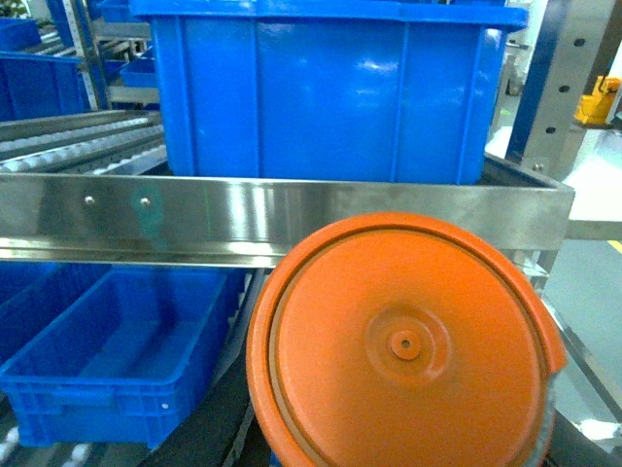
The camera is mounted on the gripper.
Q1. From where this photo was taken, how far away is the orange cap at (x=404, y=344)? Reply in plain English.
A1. About 6 centimetres.

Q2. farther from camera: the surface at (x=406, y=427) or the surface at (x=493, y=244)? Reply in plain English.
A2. The surface at (x=493, y=244) is the more distant one.

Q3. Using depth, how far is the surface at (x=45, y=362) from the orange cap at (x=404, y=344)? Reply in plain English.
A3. My estimate is 94 centimetres.

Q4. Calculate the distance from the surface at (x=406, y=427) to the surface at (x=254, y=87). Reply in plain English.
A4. roughly 35 centimetres

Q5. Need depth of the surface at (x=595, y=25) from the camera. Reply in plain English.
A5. The depth is 43 centimetres.

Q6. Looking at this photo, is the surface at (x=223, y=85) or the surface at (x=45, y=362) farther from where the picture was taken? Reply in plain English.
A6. The surface at (x=45, y=362).

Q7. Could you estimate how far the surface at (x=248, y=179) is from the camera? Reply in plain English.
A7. I'd say 38 centimetres.

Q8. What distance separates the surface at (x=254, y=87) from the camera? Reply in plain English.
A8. It's roughly 36 centimetres from the lens.

